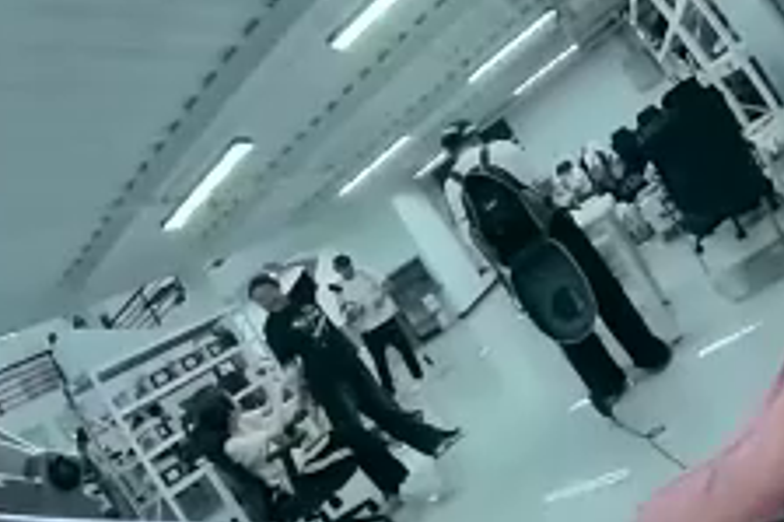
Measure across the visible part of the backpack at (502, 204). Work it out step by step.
Physical size ≈ 41.5 cm
Opposite edges: (478, 165), (527, 242)
Size in pixels = √((527 - 478)² + (242 - 165)²) = 91 px
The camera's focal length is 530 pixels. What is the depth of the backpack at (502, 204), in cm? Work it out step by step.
Distance from the camera = focal length × physical size / size in pixels = 530 × 41.5 / 91 = 241.7 cm
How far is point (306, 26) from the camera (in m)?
3.085
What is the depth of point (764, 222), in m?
2.927
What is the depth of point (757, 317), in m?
2.113
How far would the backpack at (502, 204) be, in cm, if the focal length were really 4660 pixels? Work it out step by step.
Distance from the camera = focal length × physical size / size in pixels = 4660 × 41.5 / 91 = 2125.2 cm
